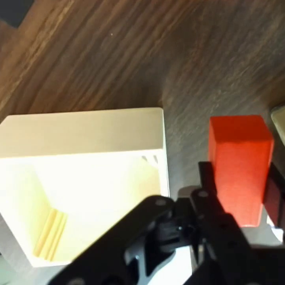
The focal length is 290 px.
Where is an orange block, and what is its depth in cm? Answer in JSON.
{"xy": [240, 158], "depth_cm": 14.4}
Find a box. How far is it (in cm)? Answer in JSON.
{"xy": [87, 132], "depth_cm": 22.3}
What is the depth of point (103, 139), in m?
0.213
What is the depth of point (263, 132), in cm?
14.7
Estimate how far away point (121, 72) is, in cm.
23.1
